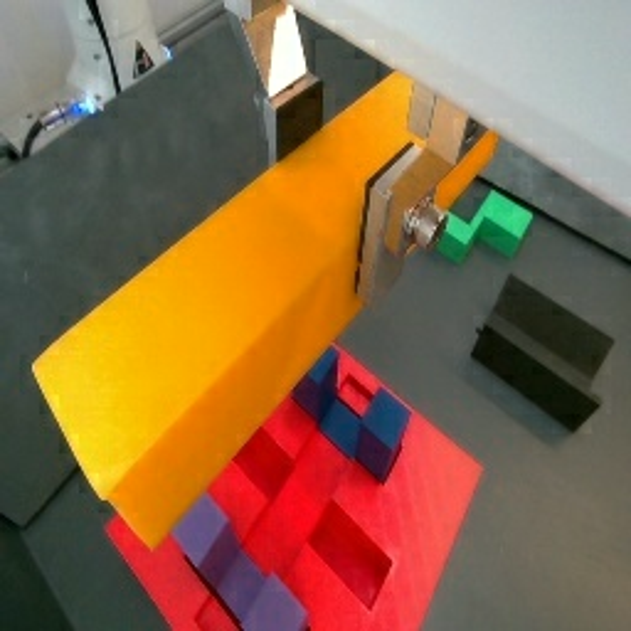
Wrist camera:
- From this vantage point, how far off is point (181, 218)? Use centimeters.
= 45.5
- How far does the camera sit from point (52, 134)? Use centimeters.
= 58.7
- Find the distance between point (220, 43) and the camera. Use centimeters.
= 48.7
- Say whether point (627, 292) is located less than 100 cm from the camera that shot this. True or false?
= True.
- Which one is closer up, point (264, 178) or point (92, 550)?
= point (264, 178)
- How far back from the lens is point (250, 528)? Use centimeters.
= 31.6
